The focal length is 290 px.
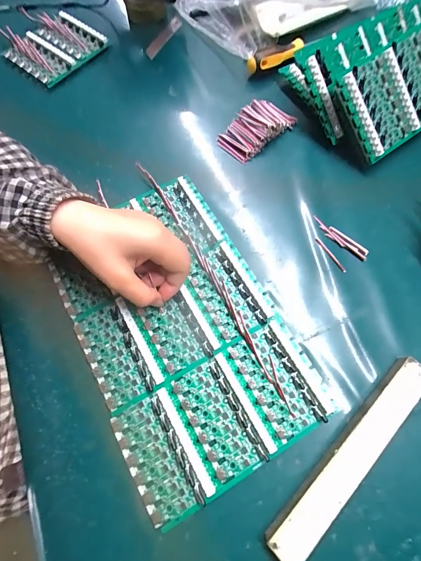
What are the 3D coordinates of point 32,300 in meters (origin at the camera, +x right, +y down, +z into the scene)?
(-0.191, 0.021, 0.314)

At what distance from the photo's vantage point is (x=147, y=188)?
362mm

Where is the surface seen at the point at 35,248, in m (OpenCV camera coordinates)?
(-0.168, -0.031, 0.282)

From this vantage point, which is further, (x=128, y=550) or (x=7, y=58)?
(x=7, y=58)

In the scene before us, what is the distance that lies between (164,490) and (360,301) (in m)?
0.261

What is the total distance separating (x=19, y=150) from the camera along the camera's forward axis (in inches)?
11.14

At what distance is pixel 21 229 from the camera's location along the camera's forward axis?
253 mm

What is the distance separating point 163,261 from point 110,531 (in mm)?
233

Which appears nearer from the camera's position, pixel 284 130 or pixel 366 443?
pixel 366 443

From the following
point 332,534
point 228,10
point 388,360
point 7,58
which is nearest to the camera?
point 332,534

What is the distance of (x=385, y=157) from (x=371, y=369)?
244 mm

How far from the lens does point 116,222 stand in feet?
0.838

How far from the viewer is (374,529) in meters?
0.242

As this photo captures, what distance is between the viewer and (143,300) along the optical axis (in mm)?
270

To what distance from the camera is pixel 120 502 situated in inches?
9.93

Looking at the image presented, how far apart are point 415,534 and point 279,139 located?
0.422 metres

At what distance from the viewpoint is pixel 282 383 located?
11.04 inches

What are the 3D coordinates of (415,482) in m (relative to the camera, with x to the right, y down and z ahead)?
(0.177, 0.174, 0.253)

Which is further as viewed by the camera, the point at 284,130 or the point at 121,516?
the point at 284,130

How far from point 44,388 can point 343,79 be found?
17.35 inches

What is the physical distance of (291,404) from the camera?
10.81 inches

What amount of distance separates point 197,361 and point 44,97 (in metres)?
0.452

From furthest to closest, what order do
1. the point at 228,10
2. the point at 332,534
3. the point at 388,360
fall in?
the point at 228,10, the point at 388,360, the point at 332,534
